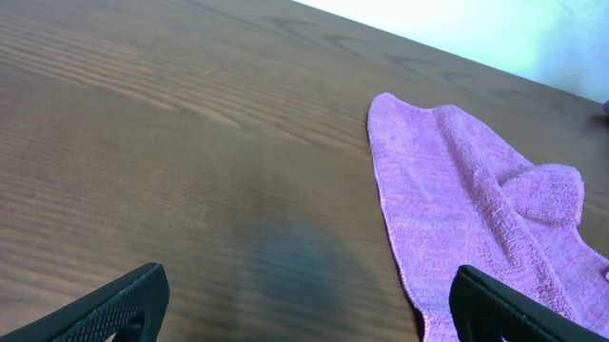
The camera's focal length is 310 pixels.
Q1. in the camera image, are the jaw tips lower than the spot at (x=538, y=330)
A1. No.

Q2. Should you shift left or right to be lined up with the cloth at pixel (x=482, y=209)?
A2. For alignment with the cloth at pixel (x=482, y=209), the direction of travel is right.

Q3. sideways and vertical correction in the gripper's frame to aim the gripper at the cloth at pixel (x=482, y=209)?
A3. To line the gripper up with the cloth at pixel (x=482, y=209) in its own frame, it should move 18.8 cm right and 10.8 cm down.

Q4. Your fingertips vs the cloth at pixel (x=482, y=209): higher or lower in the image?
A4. In the image, the fingertips appear lower than the cloth at pixel (x=482, y=209).

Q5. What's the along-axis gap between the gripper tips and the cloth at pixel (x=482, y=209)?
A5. In the pointing direction, the distance still to close between the jaws and the cloth at pixel (x=482, y=209) is 20.6 cm.

